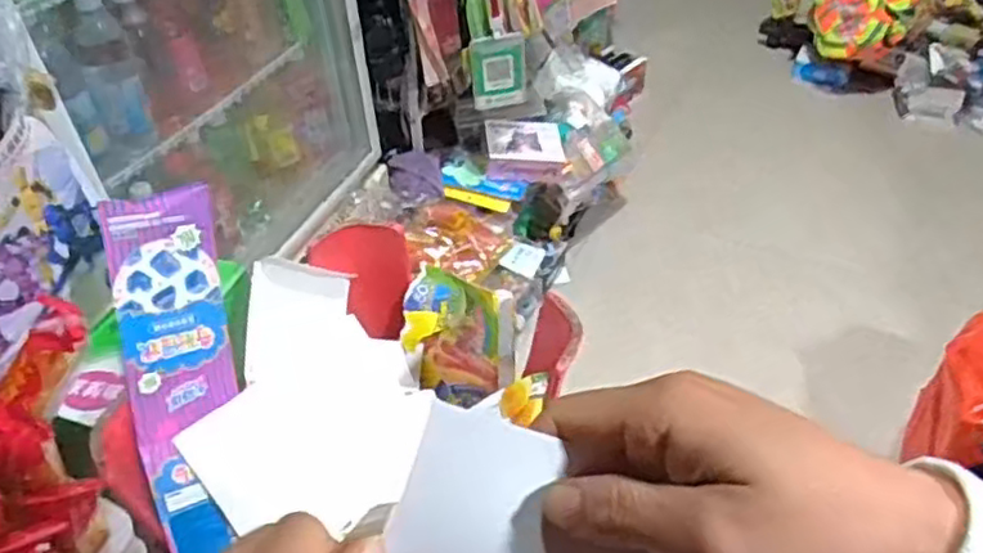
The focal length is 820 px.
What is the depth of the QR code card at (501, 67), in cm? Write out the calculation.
Endpoints: (489, 36), (489, 109)
True size ≈ 12.2 cm
Size in pixels = 109 - 36 = 73 px
Distance from the camera = focal length · true size / size in pixels = 820 · 12.2 / 73 = 137.0 cm
